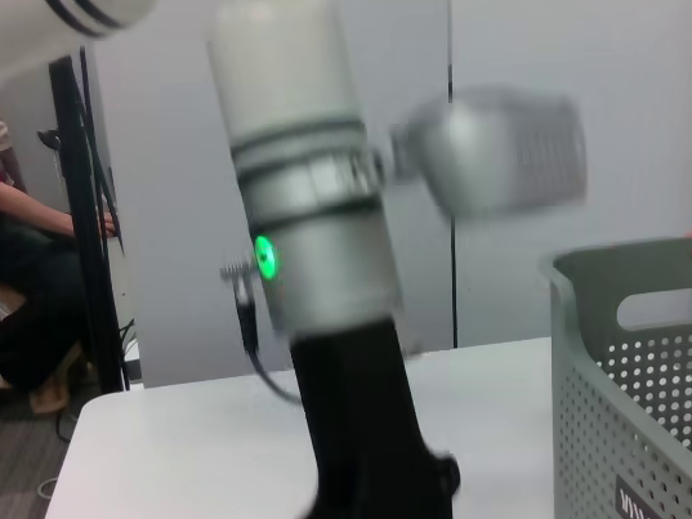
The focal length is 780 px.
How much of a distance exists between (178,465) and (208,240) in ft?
1.000

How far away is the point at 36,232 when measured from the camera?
237.0 centimetres

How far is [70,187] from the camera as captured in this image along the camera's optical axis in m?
1.238

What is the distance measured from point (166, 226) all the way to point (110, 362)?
0.523 metres

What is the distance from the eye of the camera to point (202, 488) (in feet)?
2.058

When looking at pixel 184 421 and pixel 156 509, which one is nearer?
pixel 156 509

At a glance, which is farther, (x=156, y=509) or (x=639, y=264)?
(x=156, y=509)

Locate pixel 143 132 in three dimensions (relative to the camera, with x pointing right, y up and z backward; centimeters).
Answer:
(-21.8, 13.8, -85.9)

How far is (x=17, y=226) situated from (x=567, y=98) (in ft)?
6.276

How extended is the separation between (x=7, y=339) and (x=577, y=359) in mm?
2306

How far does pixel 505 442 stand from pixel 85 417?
15.76 inches

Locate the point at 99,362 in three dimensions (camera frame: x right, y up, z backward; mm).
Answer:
(-411, -173, -1327)

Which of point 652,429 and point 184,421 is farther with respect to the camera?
point 184,421

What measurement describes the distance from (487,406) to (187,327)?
1.255 feet

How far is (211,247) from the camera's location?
901 mm

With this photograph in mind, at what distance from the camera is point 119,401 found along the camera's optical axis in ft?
2.602

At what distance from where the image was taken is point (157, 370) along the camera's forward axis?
36.84 inches

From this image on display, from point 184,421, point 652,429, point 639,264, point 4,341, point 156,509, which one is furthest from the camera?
point 4,341

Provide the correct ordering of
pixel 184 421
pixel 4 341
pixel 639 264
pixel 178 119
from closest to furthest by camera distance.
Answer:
pixel 639 264, pixel 184 421, pixel 178 119, pixel 4 341

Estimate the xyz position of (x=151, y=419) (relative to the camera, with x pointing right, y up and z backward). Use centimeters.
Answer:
(-18.5, -15.2, -75.1)

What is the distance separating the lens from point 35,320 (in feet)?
7.826

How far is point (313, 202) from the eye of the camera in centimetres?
34.8

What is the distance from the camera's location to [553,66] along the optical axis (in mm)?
862
